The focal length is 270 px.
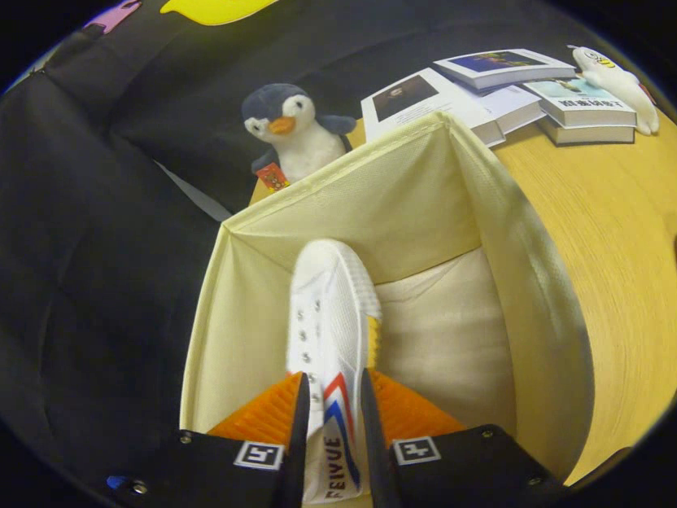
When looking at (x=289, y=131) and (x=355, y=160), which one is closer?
(x=355, y=160)

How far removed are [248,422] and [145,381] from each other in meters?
0.70

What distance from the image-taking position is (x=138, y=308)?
556 millimetres

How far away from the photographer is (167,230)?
0.68 m

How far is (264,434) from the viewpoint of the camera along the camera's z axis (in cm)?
7.0

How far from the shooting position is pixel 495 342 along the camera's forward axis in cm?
18.2

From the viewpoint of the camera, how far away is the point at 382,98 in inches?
15.90

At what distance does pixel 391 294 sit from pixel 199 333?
18.3cm

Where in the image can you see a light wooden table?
(617, 236)

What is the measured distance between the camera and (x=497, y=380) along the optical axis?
0.539 ft

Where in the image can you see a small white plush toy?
[617, 85]

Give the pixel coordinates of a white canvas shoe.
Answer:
[328,334]

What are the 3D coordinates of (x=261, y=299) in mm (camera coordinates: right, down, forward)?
(-60, 41, 199)

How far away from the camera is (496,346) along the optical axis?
179 mm

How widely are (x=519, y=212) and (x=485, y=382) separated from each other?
16.6 cm

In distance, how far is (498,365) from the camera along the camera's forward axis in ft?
0.56

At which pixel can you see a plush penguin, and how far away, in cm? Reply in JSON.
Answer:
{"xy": [291, 134], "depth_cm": 33.3}

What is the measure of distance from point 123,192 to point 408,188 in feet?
2.62

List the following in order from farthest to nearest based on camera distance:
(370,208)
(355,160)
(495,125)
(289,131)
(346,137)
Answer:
(346,137) > (289,131) > (495,125) > (370,208) > (355,160)

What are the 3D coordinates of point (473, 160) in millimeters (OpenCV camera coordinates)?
(68, -55, 116)

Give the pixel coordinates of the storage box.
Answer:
(535,293)
